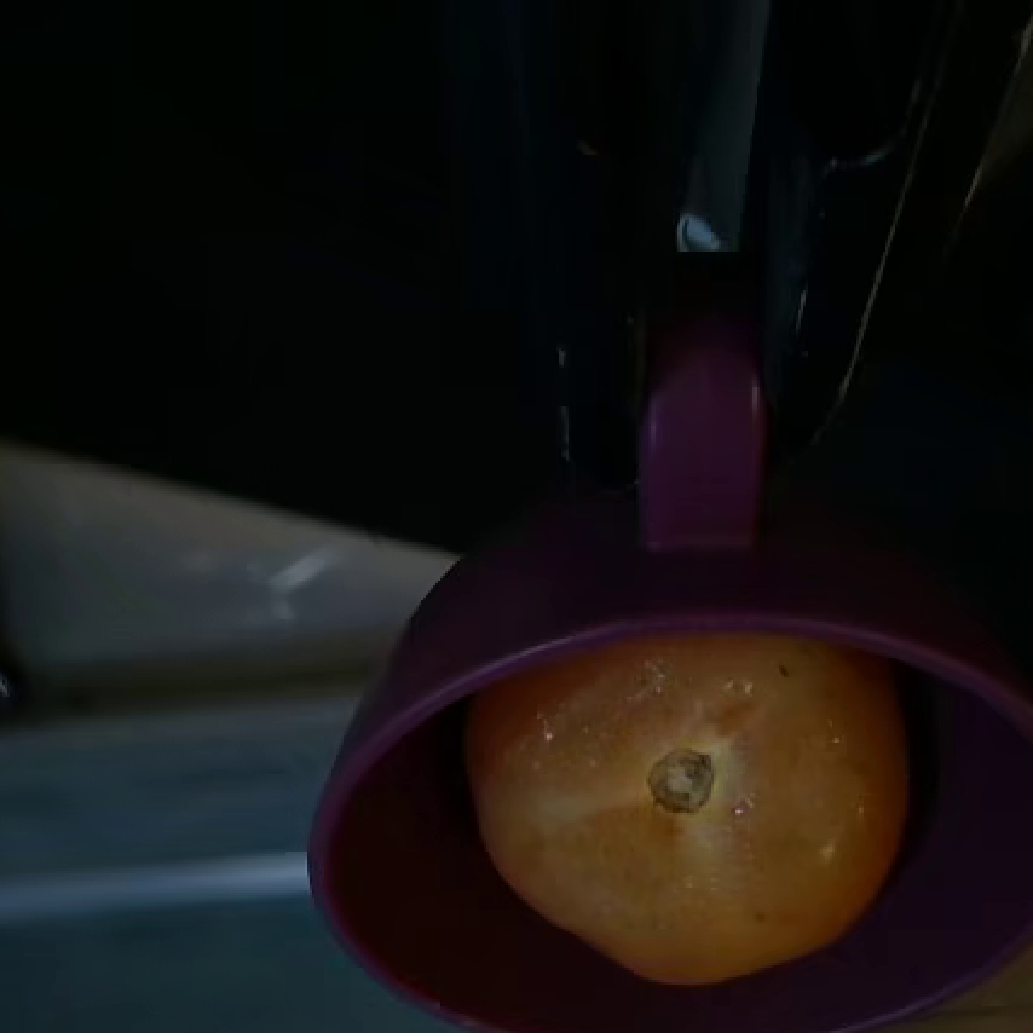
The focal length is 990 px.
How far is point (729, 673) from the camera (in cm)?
12.5
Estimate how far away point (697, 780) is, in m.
0.128
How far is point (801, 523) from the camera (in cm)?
10.9
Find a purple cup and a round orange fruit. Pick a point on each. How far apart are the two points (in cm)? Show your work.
Purple cup: pixel (705, 576), depth ~ 9.2 cm
Round orange fruit: pixel (688, 785), depth ~ 12.9 cm
Gap in the image plane ~ 2.7 cm
Depth gap = 12.9 - 9.2 = 3.7 cm
Distance = sqrt(gap in the image plane**2 + depth gap**2) = sqrt(2.7**2 + 3.7**2) = 4.6 cm
